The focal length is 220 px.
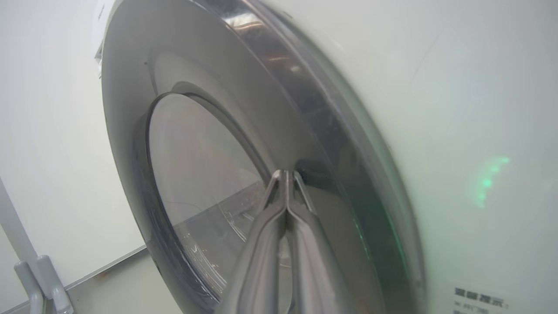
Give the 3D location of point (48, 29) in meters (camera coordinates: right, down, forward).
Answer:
(-0.757, -0.422, 0.661)

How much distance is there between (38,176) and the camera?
68.7 centimetres

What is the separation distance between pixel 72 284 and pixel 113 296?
0.163 meters

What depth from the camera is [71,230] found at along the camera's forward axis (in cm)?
75.3

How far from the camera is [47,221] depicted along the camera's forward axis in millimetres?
710

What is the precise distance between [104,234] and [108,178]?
220 mm

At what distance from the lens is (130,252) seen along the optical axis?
2.898ft

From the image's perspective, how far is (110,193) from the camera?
0.822m

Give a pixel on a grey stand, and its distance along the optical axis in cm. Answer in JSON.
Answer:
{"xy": [49, 278], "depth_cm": 71.8}

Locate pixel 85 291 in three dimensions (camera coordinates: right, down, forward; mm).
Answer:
(-753, 529, 805)

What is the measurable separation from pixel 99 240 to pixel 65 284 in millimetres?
181

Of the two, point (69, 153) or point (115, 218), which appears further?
point (115, 218)

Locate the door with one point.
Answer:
(205, 174)

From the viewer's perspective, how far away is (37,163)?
684 mm

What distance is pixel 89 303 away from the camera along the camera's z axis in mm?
750

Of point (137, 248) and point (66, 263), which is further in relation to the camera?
point (137, 248)

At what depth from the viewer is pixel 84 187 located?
2.528 feet

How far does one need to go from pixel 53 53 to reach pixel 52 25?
0.305ft
